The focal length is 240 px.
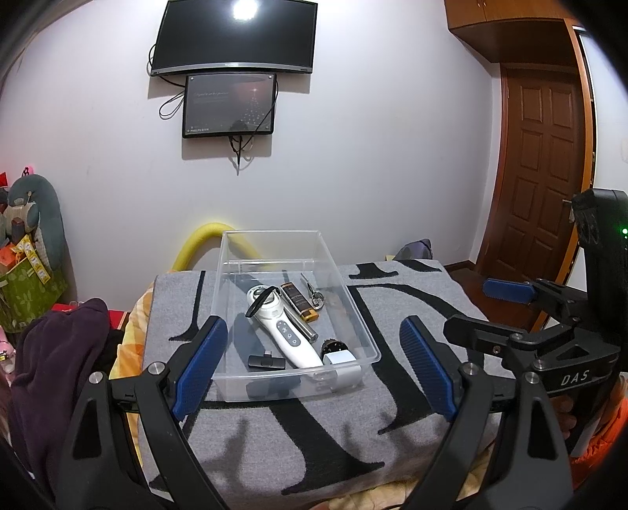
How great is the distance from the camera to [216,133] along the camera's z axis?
85.3cm

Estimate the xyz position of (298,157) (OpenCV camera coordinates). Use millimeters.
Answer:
(-79, -461, 1104)

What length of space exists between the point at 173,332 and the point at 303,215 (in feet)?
3.374

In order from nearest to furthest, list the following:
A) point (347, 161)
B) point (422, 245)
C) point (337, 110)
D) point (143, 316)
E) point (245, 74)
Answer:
point (143, 316)
point (245, 74)
point (337, 110)
point (347, 161)
point (422, 245)

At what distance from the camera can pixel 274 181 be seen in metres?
1.113

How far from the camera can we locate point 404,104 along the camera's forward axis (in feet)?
3.788

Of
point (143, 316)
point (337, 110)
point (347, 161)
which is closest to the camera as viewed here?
point (143, 316)

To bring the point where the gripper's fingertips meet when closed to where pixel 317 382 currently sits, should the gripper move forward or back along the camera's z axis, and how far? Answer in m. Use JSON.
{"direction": "forward", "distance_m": 0.076}

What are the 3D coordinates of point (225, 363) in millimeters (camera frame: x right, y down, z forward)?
(-106, 131, 250)

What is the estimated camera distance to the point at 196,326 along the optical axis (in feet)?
0.938

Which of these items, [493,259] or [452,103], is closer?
[452,103]

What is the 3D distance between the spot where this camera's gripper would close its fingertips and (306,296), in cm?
24.9

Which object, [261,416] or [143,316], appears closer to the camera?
[261,416]

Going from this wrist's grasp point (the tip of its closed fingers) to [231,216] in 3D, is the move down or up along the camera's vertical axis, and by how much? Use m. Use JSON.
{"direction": "up", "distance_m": 0.213}

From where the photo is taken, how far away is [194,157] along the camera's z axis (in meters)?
0.929

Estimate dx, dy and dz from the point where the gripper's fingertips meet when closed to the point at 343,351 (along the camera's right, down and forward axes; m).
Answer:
(0.033, 0.077, 0.126)

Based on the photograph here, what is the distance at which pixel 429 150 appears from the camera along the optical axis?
134.7 cm

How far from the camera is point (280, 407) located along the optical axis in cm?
21.4

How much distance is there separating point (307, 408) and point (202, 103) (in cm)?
105.8

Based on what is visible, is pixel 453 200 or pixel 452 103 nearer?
pixel 452 103

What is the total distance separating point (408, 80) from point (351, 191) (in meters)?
0.805

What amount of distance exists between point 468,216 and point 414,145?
92.5 centimetres

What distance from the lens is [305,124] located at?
1.041 metres

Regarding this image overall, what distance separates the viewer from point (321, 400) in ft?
0.744

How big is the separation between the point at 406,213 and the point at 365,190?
377 mm

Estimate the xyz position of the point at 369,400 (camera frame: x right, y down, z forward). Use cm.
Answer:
(6.1, 16.3, 22.6)

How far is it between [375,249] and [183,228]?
113.1 centimetres
